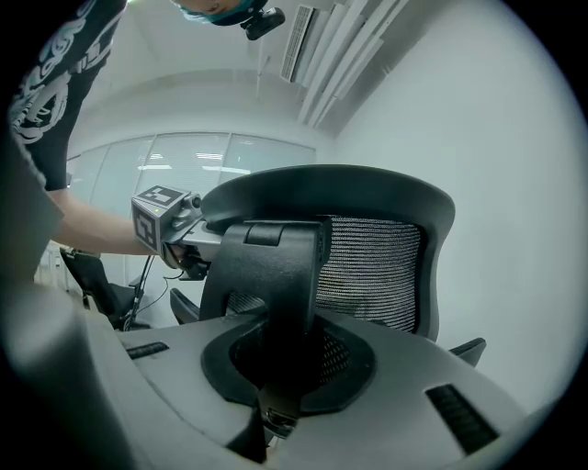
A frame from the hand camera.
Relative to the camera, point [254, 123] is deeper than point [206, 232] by 48.5 inches.
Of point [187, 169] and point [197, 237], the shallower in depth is point [197, 237].
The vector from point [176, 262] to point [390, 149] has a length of 50.8 inches.
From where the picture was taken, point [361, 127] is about 44.6 inches away.
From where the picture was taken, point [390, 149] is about 32.0 inches away.
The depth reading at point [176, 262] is 6.7 inches.
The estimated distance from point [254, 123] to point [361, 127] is 48.9 inches.
